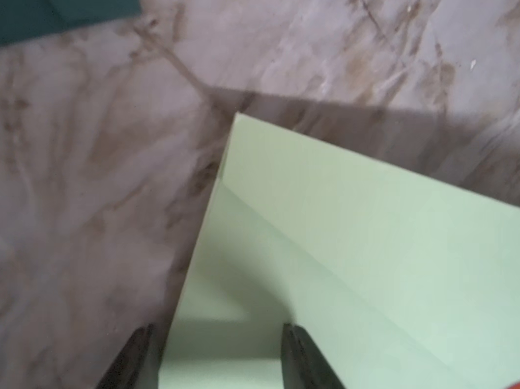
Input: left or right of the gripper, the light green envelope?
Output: right
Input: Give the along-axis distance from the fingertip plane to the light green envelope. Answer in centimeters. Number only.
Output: 2.3
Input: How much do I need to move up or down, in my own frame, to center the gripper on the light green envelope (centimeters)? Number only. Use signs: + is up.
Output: 0.1
